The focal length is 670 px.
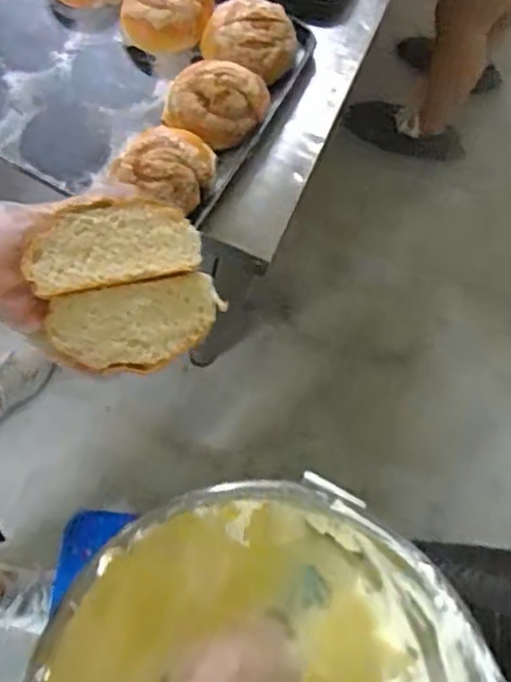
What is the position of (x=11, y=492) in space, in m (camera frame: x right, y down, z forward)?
(-0.484, 0.287, 1.354)

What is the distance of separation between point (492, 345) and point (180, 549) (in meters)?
0.970

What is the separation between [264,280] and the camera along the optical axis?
60.61 inches

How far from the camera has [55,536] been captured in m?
1.330

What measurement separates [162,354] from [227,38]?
50.9 cm

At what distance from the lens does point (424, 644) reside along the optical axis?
0.689 meters

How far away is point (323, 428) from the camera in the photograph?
4.833 ft

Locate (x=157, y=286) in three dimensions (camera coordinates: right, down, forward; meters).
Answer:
(-0.073, -0.041, 0.488)

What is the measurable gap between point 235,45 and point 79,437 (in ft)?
2.987

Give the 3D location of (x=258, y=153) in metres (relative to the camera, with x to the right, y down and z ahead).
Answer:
(0.003, -0.230, 0.791)

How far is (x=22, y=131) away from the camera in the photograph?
792mm

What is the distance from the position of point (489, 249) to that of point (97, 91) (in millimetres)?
1081

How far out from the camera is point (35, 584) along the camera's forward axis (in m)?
1.276

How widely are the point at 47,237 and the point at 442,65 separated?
4.669 ft

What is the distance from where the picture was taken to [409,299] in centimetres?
156.6

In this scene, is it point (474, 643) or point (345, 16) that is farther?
point (345, 16)

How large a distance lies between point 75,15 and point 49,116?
16.1 centimetres

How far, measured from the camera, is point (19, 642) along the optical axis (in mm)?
1317

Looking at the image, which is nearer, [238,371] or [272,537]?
[272,537]

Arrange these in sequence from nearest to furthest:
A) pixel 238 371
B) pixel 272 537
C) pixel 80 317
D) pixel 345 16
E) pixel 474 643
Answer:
pixel 80 317 → pixel 474 643 → pixel 272 537 → pixel 345 16 → pixel 238 371

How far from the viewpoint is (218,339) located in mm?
1482

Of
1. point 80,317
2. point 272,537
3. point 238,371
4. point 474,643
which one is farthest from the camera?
point 238,371

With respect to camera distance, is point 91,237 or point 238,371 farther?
point 238,371
